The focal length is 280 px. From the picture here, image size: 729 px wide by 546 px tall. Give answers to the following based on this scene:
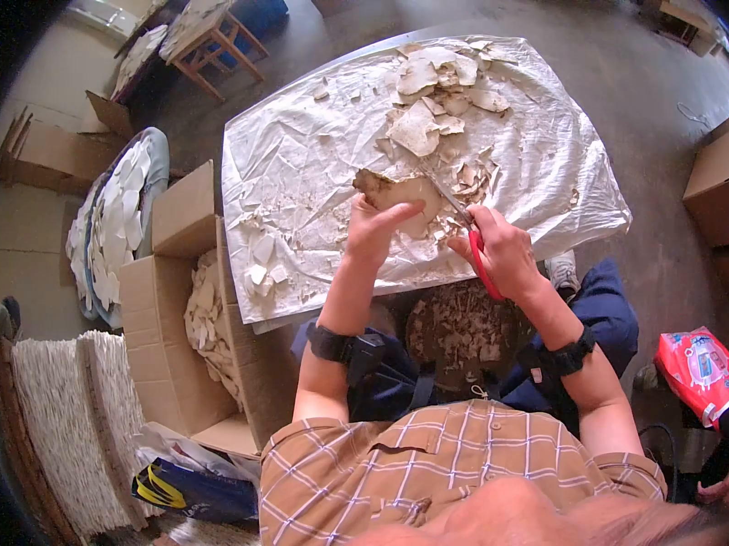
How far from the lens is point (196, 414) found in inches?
30.36

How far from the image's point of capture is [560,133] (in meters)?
0.407

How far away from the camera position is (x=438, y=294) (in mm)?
737

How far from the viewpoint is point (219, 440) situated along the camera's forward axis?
0.695 m

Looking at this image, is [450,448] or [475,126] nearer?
[450,448]

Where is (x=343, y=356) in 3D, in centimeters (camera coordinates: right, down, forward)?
(-2.7, 10.4, 34.0)

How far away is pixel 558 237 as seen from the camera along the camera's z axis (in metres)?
0.406

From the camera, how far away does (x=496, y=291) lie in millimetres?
289

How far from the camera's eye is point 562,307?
266 mm

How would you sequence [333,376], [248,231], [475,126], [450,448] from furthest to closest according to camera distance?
[248,231], [475,126], [333,376], [450,448]

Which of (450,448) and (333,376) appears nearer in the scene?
(450,448)

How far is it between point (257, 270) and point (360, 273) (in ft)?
1.087

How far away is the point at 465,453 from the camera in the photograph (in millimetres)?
221

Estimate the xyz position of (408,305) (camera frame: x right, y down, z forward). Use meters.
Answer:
(0.121, 0.090, 0.755)

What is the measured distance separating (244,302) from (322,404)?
352mm

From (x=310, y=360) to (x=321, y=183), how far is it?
0.361 meters

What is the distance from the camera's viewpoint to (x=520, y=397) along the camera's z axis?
1.260 ft

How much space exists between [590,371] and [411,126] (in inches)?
19.80

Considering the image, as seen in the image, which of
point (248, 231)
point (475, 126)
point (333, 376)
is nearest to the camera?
point (333, 376)

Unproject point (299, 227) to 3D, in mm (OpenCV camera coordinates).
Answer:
(-132, -92, 558)

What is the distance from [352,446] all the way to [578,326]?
0.985ft

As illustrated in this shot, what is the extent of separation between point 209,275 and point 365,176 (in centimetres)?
71.8
